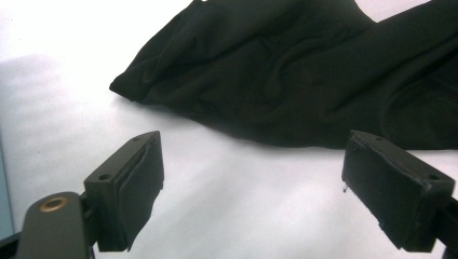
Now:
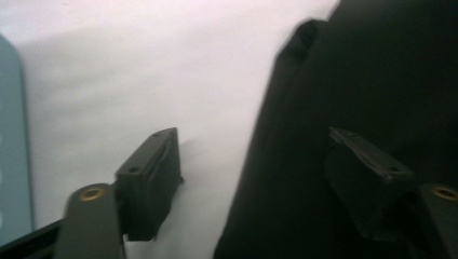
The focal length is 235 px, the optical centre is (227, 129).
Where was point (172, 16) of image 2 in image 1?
[100, 41]
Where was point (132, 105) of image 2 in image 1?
[72, 94]
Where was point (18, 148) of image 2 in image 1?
out of view
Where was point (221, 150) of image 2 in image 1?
[133, 112]
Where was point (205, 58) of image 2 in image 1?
[123, 63]
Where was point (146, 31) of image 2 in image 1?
[82, 51]
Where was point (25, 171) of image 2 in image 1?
out of view
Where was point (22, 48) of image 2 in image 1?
out of view
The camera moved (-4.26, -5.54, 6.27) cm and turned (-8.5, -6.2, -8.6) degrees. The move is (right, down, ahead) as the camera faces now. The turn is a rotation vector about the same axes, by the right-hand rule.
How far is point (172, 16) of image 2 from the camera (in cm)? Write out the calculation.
Same point in image 1: (100, 41)
Lens distortion: small
With the camera's turn undone = (100, 41) rotated by (8.5, 6.2, 8.6) degrees = (140, -13)
Shift in x = 140 − 172 = -32 px
Pixels from centre = 140 − 227 = -87 px
Depth = (focal length × move right − pixels from centre × move ahead) / shift = (235 × (-4.26) − (-87) × 6.27) / (-32) = (-1001.1 − (-545.49)) / (-32) = -455.61 / (-32) = 14.2 cm
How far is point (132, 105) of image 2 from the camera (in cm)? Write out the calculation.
Same point in image 1: (72, 94)
Lens distortion: small
With the camera's turn undone = (72, 94) rotated by (8.5, 6.2, 8.6) degrees = (110, 40)
Shift in y = 40 − 105 = -65 px
Pixels from centre = 40 − 129 = -89 px
Depth = (focal length × move down − pixels from centre × move ahead) / shift = (235 × (-5.54) − (-89) × 6.27) / (-65) = (-1301.9 − (-558.03)) / (-65) = -743.87 / (-65) = 11.4 cm
